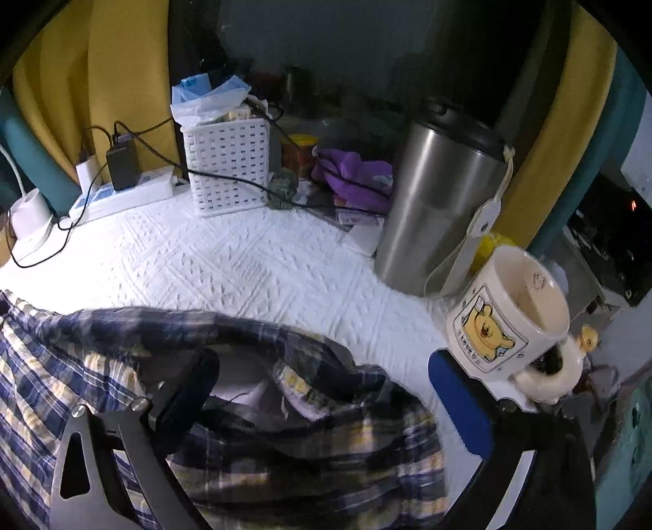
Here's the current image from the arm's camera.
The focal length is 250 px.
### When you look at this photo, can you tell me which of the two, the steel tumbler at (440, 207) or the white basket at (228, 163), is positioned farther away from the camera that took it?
the white basket

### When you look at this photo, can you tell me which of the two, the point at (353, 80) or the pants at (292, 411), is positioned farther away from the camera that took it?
the point at (353, 80)

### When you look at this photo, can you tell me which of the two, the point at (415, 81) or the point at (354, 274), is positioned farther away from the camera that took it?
the point at (415, 81)

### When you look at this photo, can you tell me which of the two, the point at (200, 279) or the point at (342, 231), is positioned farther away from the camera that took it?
the point at (342, 231)

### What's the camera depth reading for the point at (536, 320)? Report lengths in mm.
173 mm

